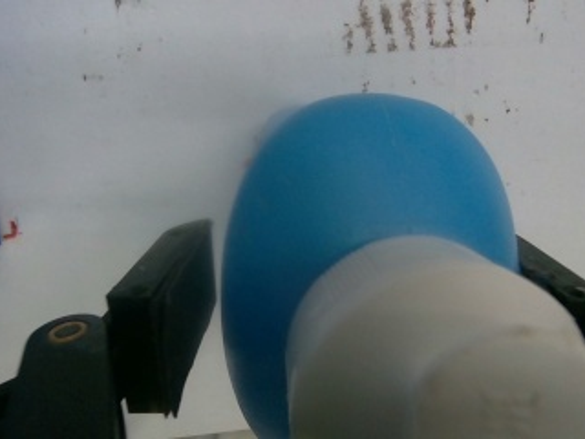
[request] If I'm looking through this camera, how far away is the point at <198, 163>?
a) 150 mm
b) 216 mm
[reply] b
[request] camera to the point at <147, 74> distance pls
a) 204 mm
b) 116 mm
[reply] a
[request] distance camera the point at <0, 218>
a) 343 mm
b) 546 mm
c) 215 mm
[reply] c
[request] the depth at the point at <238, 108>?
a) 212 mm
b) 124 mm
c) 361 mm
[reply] a
